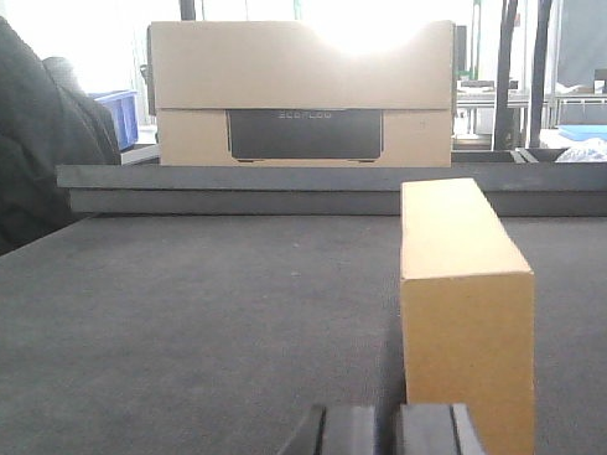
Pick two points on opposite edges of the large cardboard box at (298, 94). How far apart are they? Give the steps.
True span ~ 48.2 cm
Endpoints: (154, 94), (452, 94)
Span in the image = 452 - 154 = 298 px
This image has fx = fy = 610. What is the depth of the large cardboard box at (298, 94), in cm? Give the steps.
Depth = focal length * true span / span in the image = 610 * 48.2 / 298 = 98.7 cm
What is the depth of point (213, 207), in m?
1.034
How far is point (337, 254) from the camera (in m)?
0.810
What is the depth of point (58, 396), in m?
0.473
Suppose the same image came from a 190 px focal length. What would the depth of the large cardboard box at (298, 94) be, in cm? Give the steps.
Depth = focal length * true span / span in the image = 190 * 48.2 / 298 = 30.7 cm
